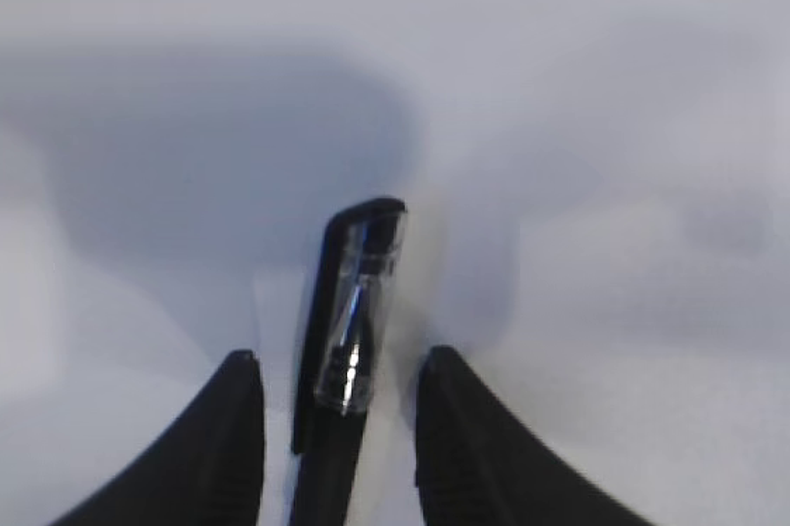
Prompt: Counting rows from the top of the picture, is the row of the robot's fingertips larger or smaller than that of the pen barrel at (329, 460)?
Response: Smaller.

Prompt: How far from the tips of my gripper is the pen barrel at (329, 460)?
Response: Around 1.5 cm.

